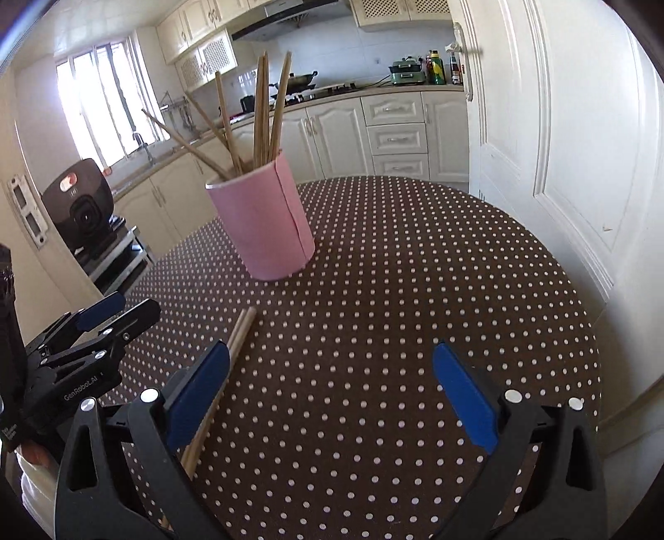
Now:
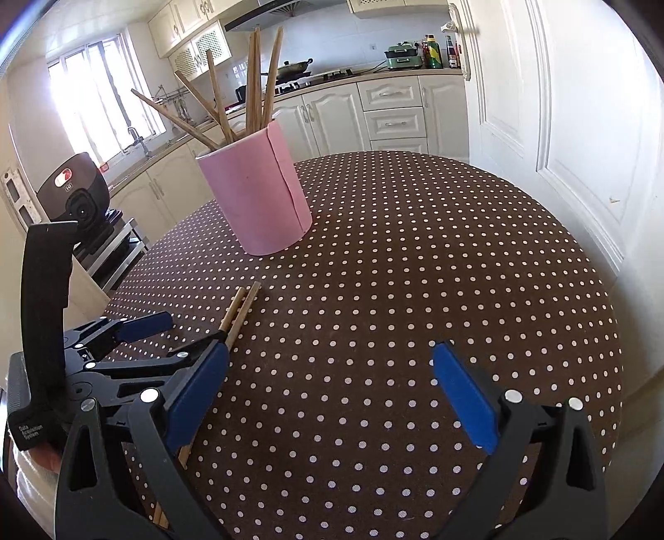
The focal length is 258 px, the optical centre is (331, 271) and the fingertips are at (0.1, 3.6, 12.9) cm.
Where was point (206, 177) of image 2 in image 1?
[216, 206]
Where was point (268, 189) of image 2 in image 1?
[274, 219]
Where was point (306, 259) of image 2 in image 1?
[309, 287]
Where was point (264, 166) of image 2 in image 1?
[271, 198]
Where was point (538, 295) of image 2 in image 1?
[522, 327]
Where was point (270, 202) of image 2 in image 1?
[276, 231]
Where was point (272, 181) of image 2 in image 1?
[278, 212]
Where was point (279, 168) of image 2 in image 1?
[285, 200]
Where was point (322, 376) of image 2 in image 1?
[323, 398]
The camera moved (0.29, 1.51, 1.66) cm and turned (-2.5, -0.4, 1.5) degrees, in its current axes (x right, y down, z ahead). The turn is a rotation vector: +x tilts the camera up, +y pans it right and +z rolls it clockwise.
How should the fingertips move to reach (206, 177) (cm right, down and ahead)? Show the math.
Same point in image 1: (216, 206)
Lens distortion: too large to triangulate
Depth by eye ≈ 19.0 cm
Right of the camera ≈ -10.7 cm
Down from the camera ≈ -8.0 cm
Offset = (right, down, depth) - fingertips = (-10.7, -8.0, 19.0) - (0.1, 3.6, 12.9) = (-10.8, -11.6, 6.1) cm
If I closed now, would that point be between the fingertips? no
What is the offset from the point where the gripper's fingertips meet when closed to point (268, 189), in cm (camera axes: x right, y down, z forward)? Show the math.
Same point in image 1: (274, 219)
Lens distortion: too large to triangulate
Depth by eye ≈ 20.1 cm
Right of the camera ≈ -5.3 cm
Down from the camera ≈ -6.8 cm
Offset = (right, down, depth) - fingertips = (-5.3, -6.8, 20.1) - (0.1, 3.6, 12.9) = (-5.4, -10.4, 7.2) cm
If I closed now, would that point be between the fingertips? no
